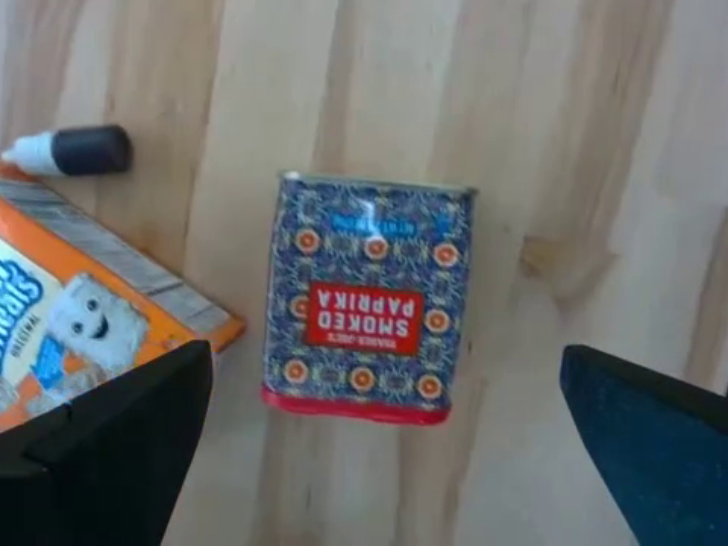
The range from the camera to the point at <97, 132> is 181 mm.
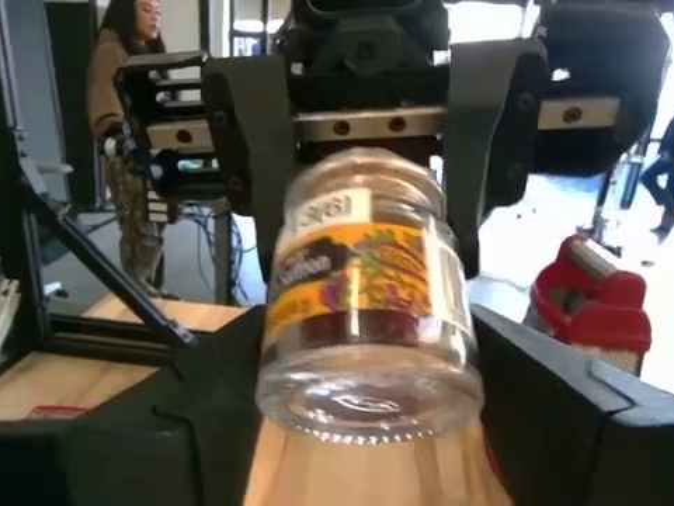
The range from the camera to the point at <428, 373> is 75 mm.
